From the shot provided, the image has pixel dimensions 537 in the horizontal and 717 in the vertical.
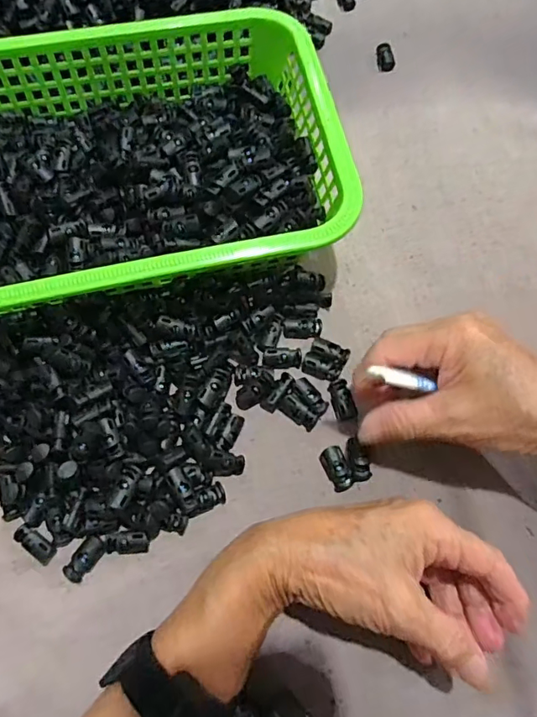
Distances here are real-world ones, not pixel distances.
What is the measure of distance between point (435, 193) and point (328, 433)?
22.4cm

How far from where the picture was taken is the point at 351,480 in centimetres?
33.7

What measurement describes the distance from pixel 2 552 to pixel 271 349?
216 mm

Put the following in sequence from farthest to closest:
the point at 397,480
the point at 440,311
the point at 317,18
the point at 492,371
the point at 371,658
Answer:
the point at 317,18 > the point at 440,311 > the point at 397,480 > the point at 371,658 > the point at 492,371

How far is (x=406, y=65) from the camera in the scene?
1.562ft

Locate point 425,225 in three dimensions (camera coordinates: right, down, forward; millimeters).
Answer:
(126, -108, 415)

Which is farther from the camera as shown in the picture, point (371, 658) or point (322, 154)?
point (322, 154)

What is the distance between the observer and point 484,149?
17.45 inches

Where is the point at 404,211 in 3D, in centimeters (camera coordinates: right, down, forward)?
(11.0, -12.0, 41.9)

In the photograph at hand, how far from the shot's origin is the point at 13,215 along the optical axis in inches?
13.79

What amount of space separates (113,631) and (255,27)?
1.425 ft

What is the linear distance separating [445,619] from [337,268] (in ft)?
0.790

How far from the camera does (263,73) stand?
412 mm

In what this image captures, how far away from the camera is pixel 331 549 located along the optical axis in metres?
0.253

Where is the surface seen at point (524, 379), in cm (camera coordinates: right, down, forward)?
(13.0, 1.0, 27.2)

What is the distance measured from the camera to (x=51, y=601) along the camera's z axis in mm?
308

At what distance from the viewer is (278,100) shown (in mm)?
399

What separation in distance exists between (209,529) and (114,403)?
10.1cm

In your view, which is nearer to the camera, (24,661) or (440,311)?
(24,661)

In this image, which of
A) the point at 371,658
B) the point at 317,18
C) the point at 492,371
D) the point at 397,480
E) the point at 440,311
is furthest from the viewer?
the point at 317,18

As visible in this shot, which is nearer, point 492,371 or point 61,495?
point 492,371

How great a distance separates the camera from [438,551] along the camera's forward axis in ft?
0.875

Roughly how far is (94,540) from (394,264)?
289mm
